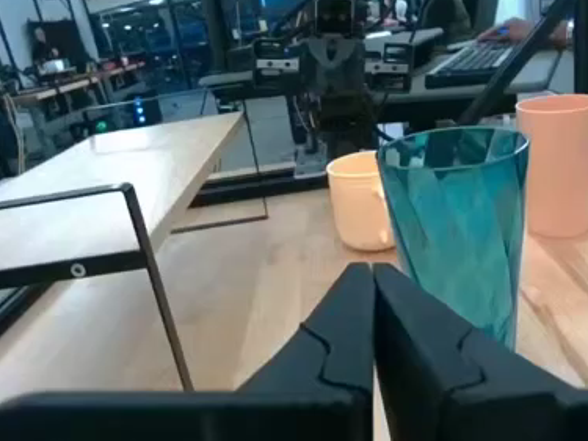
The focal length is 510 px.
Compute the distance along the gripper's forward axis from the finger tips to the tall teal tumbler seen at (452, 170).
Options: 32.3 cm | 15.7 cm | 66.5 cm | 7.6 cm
15.7 cm
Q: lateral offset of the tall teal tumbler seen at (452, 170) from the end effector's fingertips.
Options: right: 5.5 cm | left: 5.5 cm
right: 5.5 cm
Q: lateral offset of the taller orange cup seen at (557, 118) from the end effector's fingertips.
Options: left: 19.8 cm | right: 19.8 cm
right: 19.8 cm
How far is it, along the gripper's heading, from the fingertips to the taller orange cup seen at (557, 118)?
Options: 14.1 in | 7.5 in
14.1 in
